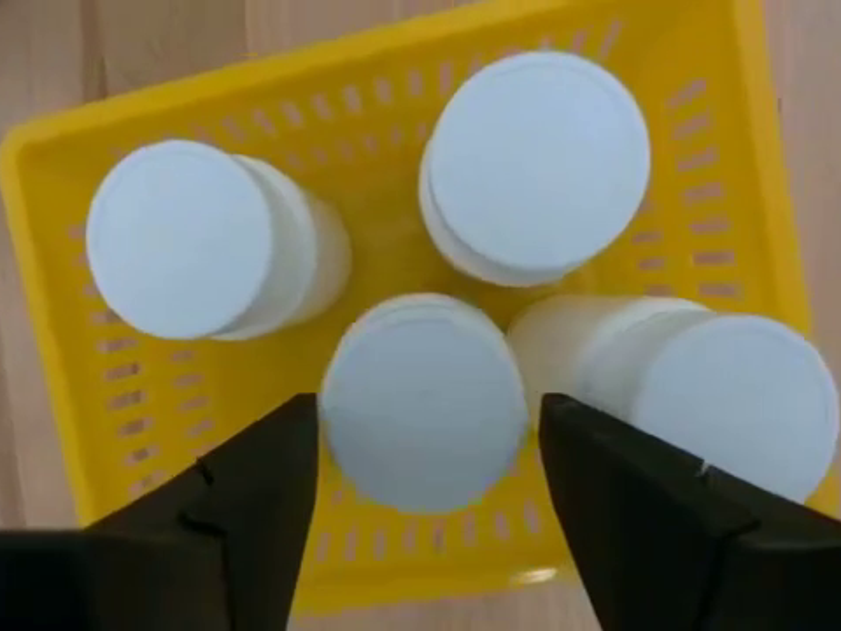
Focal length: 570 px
Q: Looking at the image, is the yellow basket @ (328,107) situated on the gripper's left or right?
A: Left
Q: How far is it, along the gripper's heading, from the fingertips to the yellow basket? [centimeters] Round it.
A: 4 cm
